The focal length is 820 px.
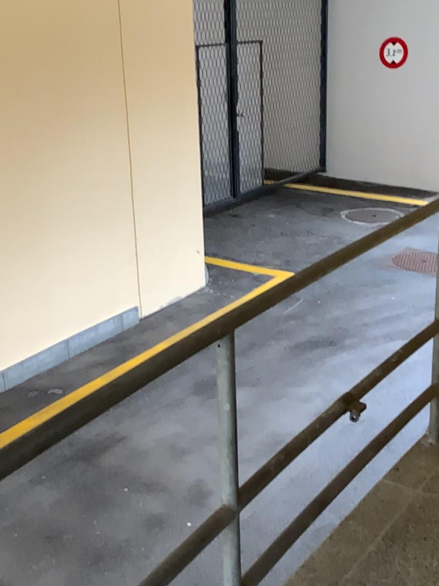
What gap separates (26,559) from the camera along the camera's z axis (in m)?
3.92

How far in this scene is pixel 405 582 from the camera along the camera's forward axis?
91.5 inches

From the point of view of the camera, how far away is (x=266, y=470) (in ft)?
6.54

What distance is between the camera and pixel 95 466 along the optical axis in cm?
470

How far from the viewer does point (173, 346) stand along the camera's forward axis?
1.69 meters

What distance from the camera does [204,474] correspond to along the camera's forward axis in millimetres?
4579

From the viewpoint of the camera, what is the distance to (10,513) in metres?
4.29

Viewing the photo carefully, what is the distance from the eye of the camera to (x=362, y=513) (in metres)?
2.63

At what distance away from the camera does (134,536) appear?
4017 millimetres
